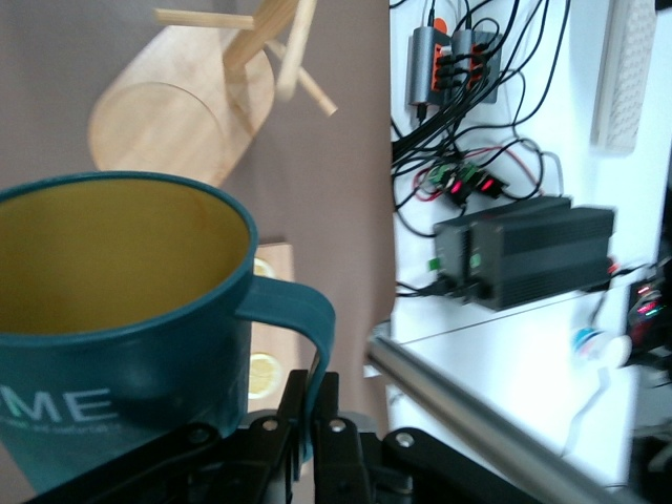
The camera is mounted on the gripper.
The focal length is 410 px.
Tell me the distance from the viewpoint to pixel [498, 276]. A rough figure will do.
53 centimeters.

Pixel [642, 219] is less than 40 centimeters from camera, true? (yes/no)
No.

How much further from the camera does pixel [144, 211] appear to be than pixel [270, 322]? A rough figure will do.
3 centimeters.

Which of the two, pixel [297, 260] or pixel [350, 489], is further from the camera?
Pixel [297, 260].

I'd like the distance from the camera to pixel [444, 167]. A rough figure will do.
58 centimeters.

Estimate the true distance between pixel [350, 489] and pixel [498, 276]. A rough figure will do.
49 centimeters.

